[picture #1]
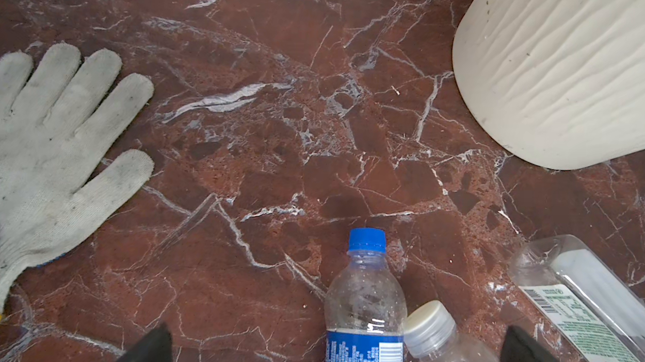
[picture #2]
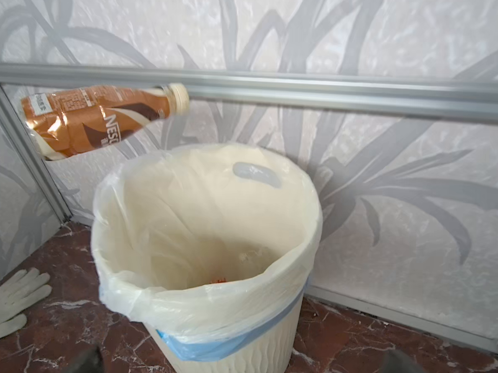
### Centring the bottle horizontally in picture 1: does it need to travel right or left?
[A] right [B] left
B

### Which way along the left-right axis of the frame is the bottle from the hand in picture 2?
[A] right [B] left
B

